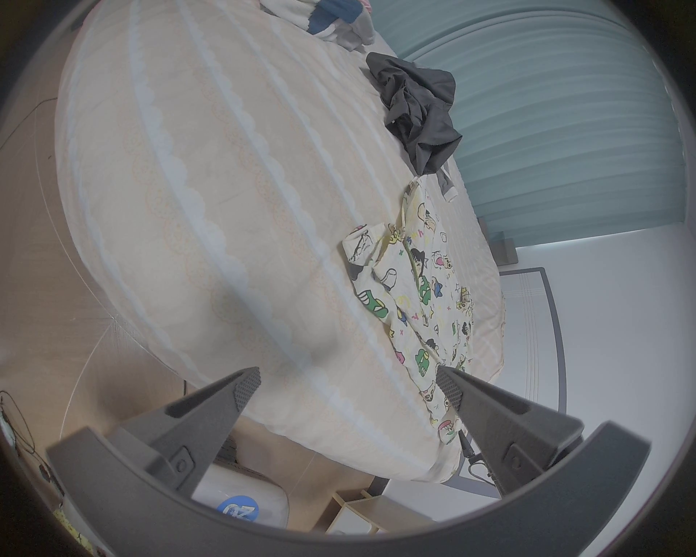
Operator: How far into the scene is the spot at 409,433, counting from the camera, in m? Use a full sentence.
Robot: The camera is separated from the spot at 409,433 by 0.259 m.
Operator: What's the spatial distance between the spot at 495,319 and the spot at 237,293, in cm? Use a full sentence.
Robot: The spot at 495,319 and the spot at 237,293 are 87.7 cm apart.
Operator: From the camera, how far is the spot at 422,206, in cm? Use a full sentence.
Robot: The distance between the lens and the spot at 422,206 is 25.9 cm.
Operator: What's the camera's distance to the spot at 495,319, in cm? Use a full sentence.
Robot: The spot at 495,319 appears at a camera distance of 64.2 cm.
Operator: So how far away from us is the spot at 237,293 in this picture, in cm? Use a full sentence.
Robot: The z-distance from the camera to the spot at 237,293 is 12.1 cm.
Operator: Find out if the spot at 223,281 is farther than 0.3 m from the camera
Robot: no
